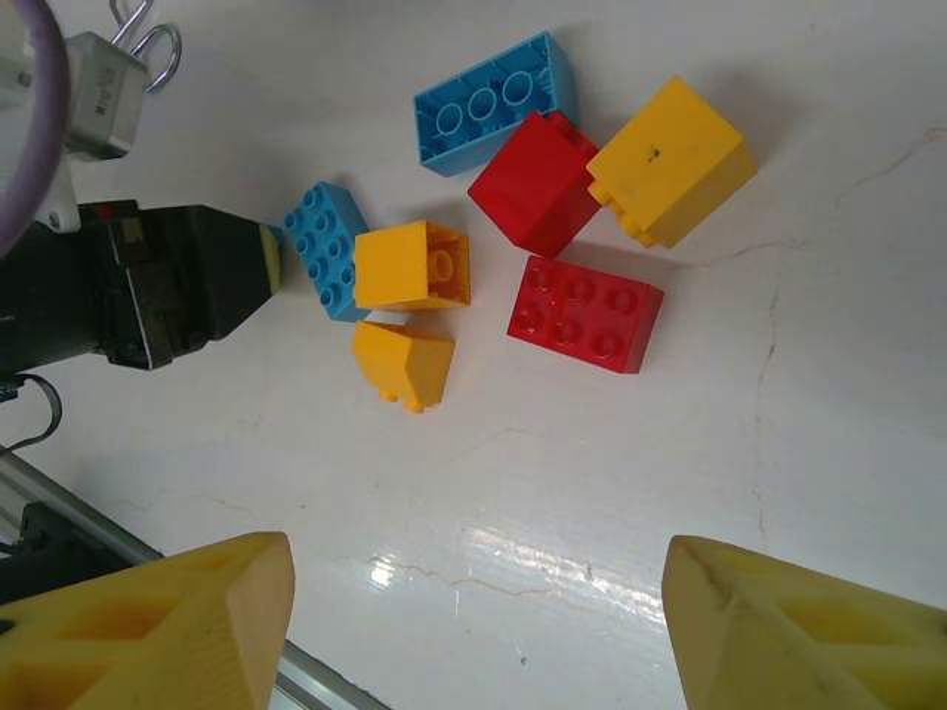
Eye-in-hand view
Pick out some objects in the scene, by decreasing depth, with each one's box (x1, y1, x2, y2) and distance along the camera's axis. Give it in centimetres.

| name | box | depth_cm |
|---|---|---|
| blue toy block | [284, 182, 370, 322] | 27.7 |
| yellow toy block | [352, 321, 454, 413] | 23.7 |
| blue toy block | [414, 33, 579, 176] | 23.3 |
| yellow toy block | [354, 220, 471, 311] | 23.1 |
| red toy block | [469, 111, 601, 257] | 20.4 |
| red toy block | [508, 256, 663, 373] | 20.1 |
| yellow toy block | [587, 77, 756, 247] | 17.8 |

